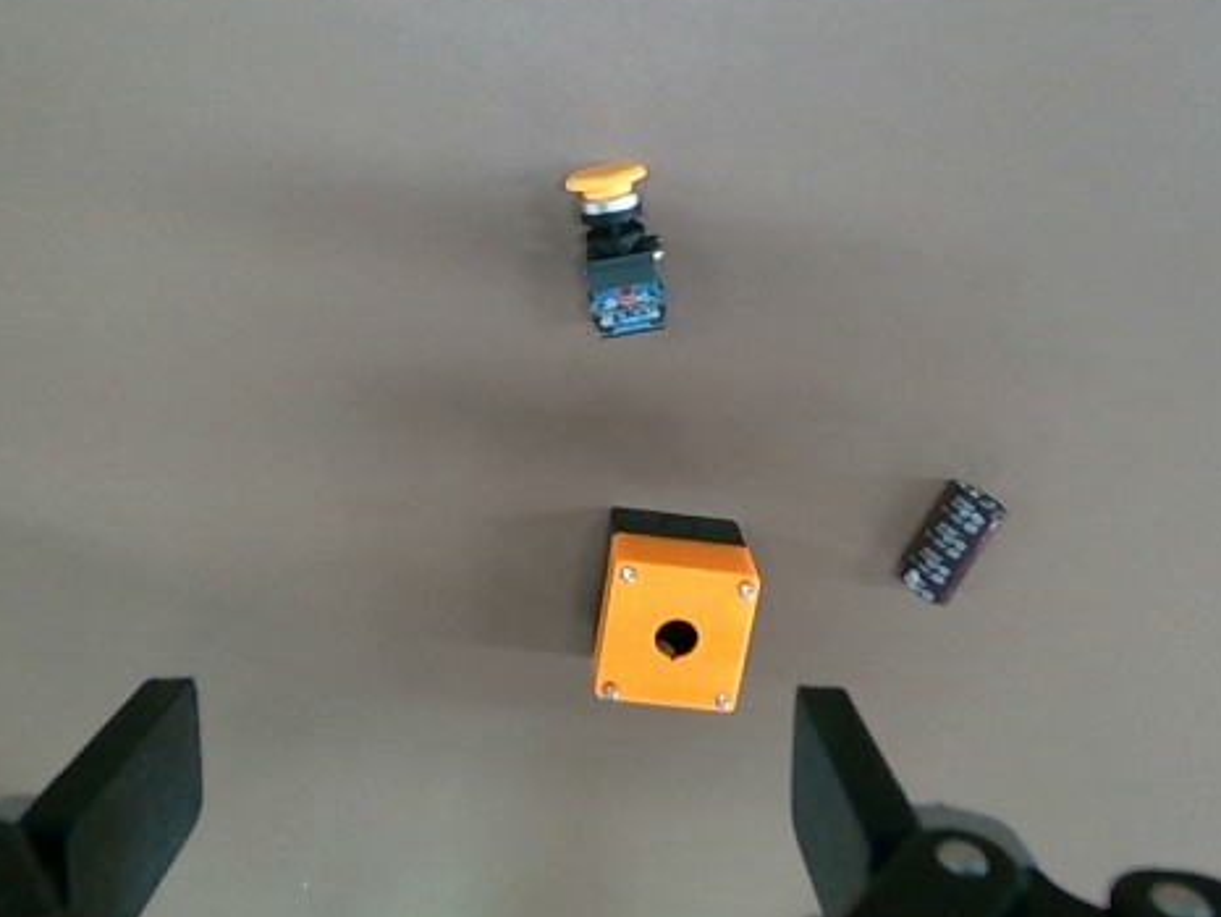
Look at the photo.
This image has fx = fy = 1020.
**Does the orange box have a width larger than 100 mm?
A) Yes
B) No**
B

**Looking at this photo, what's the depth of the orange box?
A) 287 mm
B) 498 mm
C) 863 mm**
B

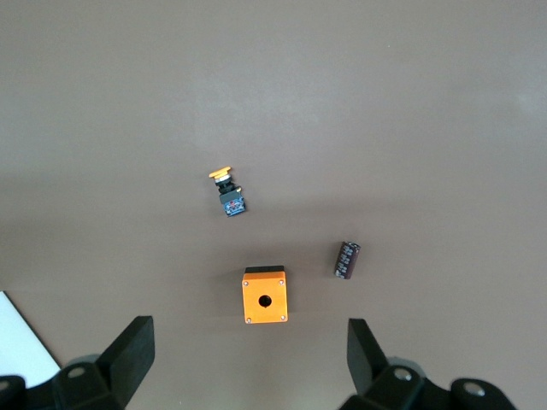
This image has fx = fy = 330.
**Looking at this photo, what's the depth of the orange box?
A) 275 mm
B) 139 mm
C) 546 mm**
C

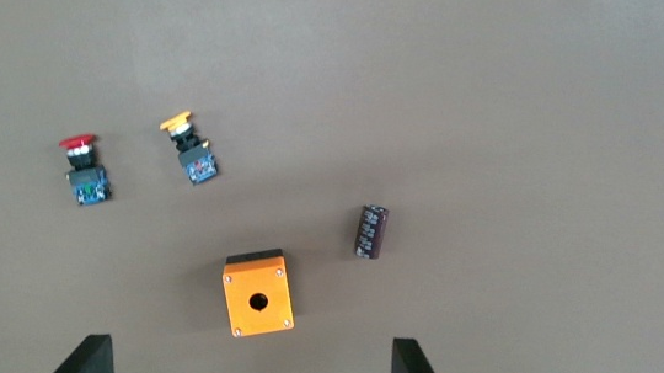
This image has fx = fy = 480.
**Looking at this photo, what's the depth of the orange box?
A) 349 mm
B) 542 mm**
B

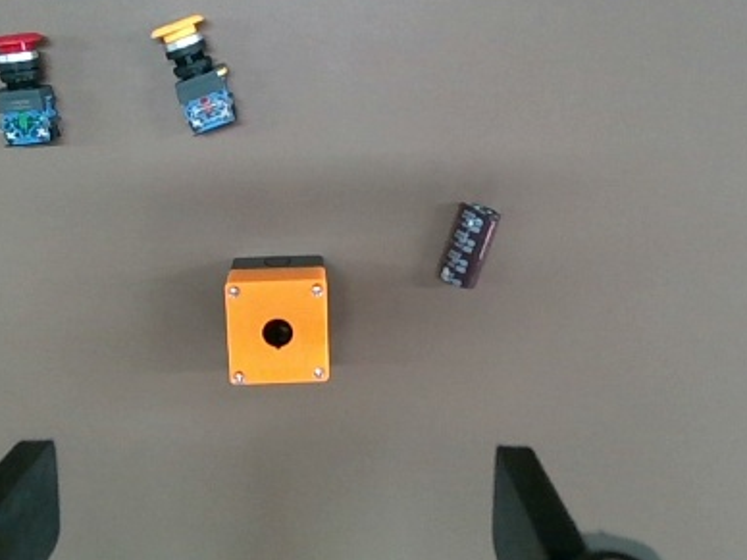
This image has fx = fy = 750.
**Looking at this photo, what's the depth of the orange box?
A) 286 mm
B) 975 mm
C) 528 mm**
C

